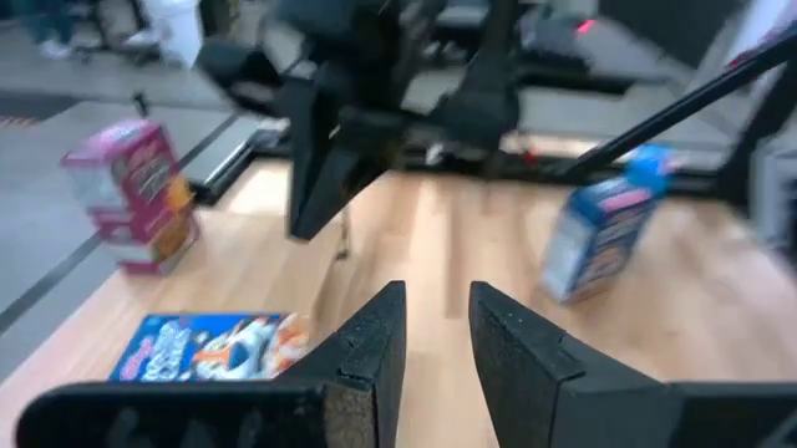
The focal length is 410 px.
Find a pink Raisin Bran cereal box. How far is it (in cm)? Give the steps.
Pixel: (131, 186)
Edges: (104, 131), (174, 266)
Span in pixels = sqrt((174 - 104)**2 + (266 - 131)**2) = 152 px
Actual span ~ 12.9 cm
Distance from the camera = focal length * actual span / span in pixels = 410 * 12.9 / 152 = 34.8 cm
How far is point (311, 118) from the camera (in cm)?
22.5
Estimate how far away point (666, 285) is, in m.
0.448
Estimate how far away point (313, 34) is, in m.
0.193
